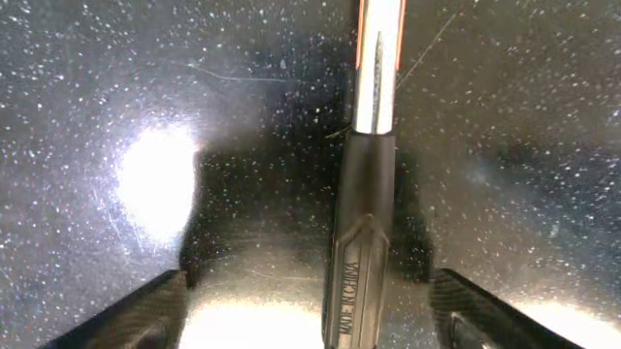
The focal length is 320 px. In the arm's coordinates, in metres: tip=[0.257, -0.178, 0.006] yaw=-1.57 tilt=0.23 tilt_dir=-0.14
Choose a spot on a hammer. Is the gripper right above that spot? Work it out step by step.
Hammer: at (361, 194)
Spot straight below the gripper: (309, 275)
Gap right in the picture ≈ 0.012 m
Gap up in the picture ≈ 0.031 m
Picture right, in the arm's axes = (cos(yaw), sin(yaw)) = (cos(-1.57), sin(-1.57)) = (0.001, -1.000)
Picture up, in the arm's axes = (-sin(yaw), cos(yaw)) = (1.000, 0.001)
Move = gap right × picture right + gap up × picture up = 0.012 × (0.001, -1.000) + 0.031 × (1.000, 0.001) = (0.031, -0.012) m
Goal = tip + move = (0.257, -0.178) + (0.031, -0.012) = (0.288, -0.190) m
Length of the move = √(0.031² + (-0.012)²) = 0.033 m
Lined up (within 0.02 m)? 0.033 ≥ 0.02, so no
